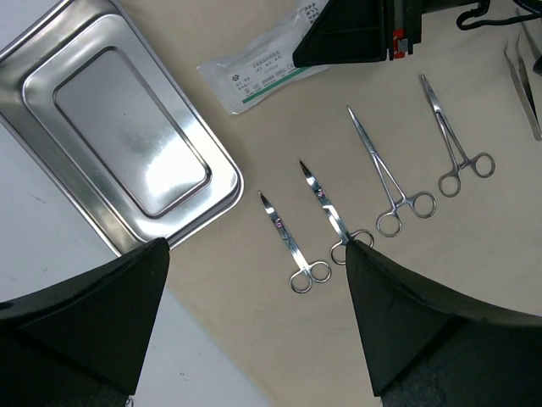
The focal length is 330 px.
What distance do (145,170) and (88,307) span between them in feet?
0.99

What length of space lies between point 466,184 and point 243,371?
0.35m

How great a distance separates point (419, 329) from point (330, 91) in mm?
312

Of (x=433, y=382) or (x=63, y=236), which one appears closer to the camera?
(x=433, y=382)

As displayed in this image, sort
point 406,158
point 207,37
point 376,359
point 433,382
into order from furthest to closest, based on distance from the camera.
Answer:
point 406,158 → point 207,37 → point 376,359 → point 433,382

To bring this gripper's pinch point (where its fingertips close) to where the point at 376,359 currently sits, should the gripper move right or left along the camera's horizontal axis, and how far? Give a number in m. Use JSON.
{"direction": "right", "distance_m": 0.040}

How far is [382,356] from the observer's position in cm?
10.2

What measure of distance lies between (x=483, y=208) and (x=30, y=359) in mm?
433

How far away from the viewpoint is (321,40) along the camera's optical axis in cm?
26.6

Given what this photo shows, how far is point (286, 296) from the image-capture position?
0.40 m

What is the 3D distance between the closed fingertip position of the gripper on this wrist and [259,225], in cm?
23.1

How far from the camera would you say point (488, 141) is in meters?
0.36

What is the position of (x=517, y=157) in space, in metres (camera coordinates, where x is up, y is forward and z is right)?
(0.056, 0.369, 0.278)

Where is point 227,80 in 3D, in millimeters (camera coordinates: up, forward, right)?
(131, 344, -43)

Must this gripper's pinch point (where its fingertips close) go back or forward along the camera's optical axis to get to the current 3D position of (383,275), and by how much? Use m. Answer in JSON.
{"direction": "back", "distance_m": 0.049}

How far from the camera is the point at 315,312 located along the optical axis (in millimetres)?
406

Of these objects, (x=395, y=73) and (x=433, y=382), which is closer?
(x=433, y=382)

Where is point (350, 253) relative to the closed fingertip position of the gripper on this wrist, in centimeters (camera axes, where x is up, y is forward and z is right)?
(-0.3, -0.5, 4.0)

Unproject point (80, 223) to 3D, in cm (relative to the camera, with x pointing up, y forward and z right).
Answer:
(-1.8, 37.8, -21.6)

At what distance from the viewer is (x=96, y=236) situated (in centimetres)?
38.2

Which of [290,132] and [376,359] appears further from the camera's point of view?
[290,132]

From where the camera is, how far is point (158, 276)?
0.442ft

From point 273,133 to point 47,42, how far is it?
0.774 ft

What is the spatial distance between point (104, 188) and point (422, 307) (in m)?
0.36

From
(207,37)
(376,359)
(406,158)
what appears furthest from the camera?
(406,158)

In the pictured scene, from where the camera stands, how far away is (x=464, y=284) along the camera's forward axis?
15.85 inches

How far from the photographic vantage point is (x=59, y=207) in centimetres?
37.3
